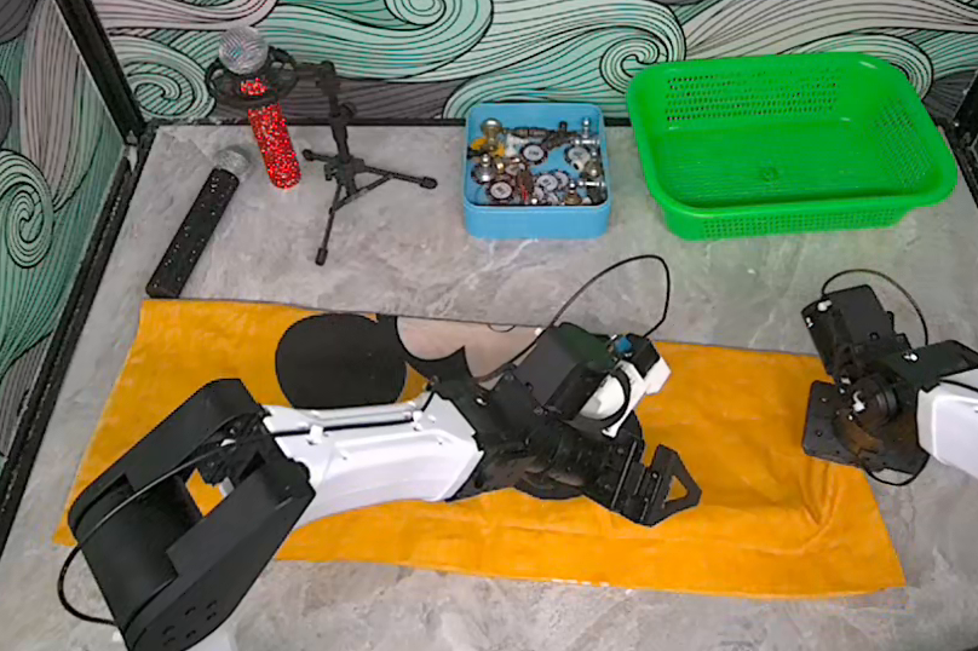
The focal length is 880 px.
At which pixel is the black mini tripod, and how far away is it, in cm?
(347, 174), 109.3 cm
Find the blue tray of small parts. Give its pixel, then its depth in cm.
(540, 171), 117.6 cm
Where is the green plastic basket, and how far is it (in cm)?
(839, 145), 120.5 cm
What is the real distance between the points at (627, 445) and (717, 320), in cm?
32.2
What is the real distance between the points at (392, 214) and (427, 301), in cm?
14.9
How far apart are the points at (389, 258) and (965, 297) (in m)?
0.702
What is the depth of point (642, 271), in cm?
108.4
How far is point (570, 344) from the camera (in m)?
0.698
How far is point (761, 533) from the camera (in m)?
0.857
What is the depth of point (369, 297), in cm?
105.7
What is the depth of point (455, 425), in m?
0.629
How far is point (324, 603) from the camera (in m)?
0.832
